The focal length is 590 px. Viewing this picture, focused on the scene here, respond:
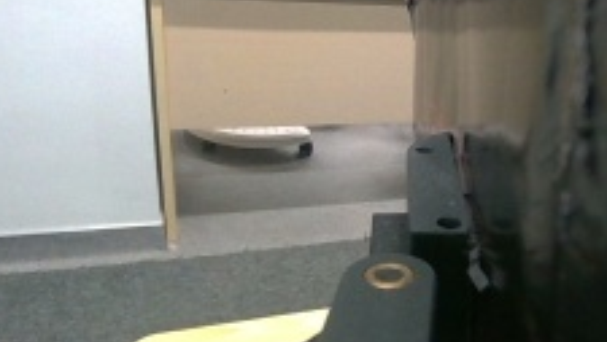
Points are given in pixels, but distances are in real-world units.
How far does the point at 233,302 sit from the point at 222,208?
428 millimetres

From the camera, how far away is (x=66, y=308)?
1.41m

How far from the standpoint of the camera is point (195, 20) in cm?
139.8

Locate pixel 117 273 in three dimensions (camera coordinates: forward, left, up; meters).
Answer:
(1.526, 0.440, -0.247)

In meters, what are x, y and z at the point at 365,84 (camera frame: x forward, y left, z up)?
(1.547, -0.167, 0.229)

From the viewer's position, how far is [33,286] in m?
1.48

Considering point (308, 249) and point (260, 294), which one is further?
point (308, 249)

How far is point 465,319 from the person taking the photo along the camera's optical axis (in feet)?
0.28

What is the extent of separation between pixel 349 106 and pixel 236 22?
365 mm

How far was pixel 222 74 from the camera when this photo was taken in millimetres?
1471

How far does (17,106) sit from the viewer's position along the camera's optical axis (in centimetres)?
140.4

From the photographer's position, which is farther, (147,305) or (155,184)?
(155,184)

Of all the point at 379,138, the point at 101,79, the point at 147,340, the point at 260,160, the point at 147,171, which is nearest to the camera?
the point at 147,340

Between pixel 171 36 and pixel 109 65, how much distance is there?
149 millimetres

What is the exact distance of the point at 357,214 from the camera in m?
1.79

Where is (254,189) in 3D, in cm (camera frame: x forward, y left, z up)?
(190.7, 14.4, -5.8)

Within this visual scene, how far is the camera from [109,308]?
1.41 metres

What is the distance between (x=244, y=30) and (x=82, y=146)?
0.46 m

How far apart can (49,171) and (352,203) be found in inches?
32.43

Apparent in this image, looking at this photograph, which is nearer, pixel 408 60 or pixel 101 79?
pixel 101 79

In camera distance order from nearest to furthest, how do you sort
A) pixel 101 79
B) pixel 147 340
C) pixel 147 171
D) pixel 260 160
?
pixel 147 340
pixel 101 79
pixel 147 171
pixel 260 160

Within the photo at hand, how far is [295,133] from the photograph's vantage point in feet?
6.82

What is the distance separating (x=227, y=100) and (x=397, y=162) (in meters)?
0.82
